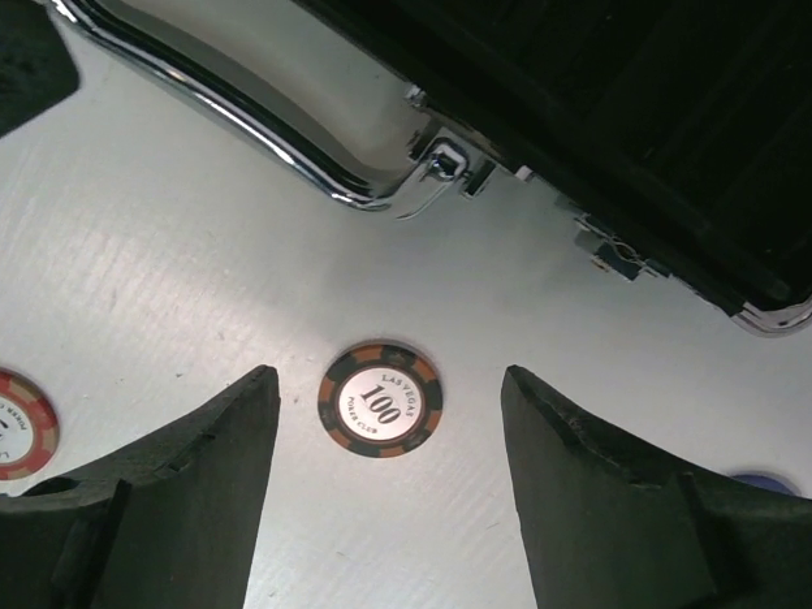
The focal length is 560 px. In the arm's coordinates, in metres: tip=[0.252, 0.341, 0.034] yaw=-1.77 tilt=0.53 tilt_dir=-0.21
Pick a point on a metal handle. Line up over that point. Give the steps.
Metal handle: pixel (163, 51)
Going straight down, the gripper lands at: (390, 336)
Error right in the image ≈ -0.056 m
Error up in the image ≈ 0.081 m
Image right, in the arm's axes = (cos(yaw), sin(yaw)) = (cos(-1.77), sin(-1.77)) = (-0.198, -0.980)
Image up, in the arm's axes = (-sin(yaw), cos(yaw)) = (0.980, -0.198)
Move = error right × image right + error up × image up = -0.056 × (-0.198, -0.980) + 0.081 × (0.980, -0.198) = (0.090, 0.039) m
Target = tip + move = (0.252, 0.341) + (0.090, 0.039) = (0.342, 0.380) m
Distance to move = √(0.090² + 0.039²) = 0.098 m
Lined up to begin with (within 0.02 m)? 0.098 ≥ 0.02, so no
